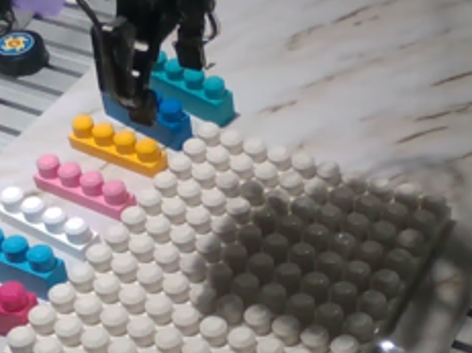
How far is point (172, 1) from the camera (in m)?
0.774
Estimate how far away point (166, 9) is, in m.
0.774
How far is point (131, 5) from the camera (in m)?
0.735
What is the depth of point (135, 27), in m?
0.745
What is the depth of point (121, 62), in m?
0.737
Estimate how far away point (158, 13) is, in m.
0.759
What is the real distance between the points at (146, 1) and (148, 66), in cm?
5.3
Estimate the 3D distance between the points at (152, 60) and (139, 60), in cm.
1.0
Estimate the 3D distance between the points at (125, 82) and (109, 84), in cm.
2.0
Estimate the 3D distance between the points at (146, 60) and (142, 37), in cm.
1.8
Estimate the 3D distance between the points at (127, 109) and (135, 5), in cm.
9.4
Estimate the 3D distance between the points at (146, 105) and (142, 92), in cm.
1.6
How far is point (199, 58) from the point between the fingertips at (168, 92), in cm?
4.5
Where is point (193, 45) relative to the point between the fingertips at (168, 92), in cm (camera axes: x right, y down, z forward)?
2.1, -4.4, 0.6
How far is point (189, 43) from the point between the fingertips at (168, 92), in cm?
4.9
